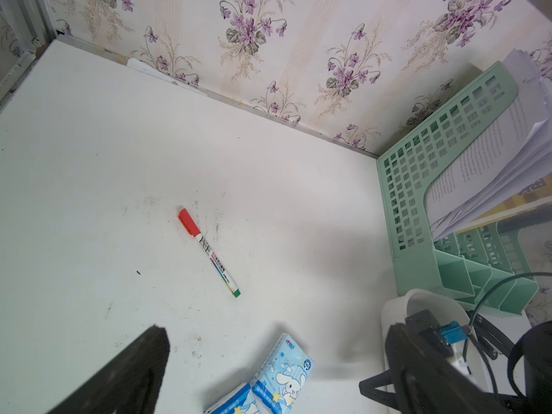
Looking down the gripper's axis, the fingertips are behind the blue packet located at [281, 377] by 10.4 cm.
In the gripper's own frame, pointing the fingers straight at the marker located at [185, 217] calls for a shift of 13.7 cm left and 8.2 cm down.
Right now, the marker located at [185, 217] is 28.1 cm from the gripper tips.
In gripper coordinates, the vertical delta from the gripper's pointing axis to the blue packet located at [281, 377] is 22.1 cm down.
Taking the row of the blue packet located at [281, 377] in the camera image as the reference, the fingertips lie above it.
